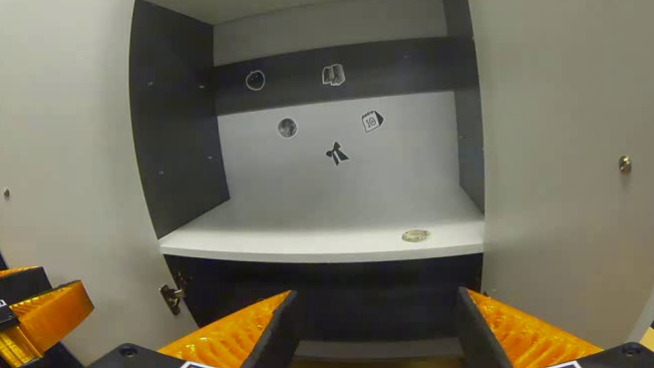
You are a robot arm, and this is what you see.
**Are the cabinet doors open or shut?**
The cabinet doors are open.

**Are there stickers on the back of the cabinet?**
Yes, there are several small stickers on the back.

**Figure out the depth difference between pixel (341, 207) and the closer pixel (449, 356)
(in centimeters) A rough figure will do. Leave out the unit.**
19

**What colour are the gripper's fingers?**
The gripper's fingers are orange and black.

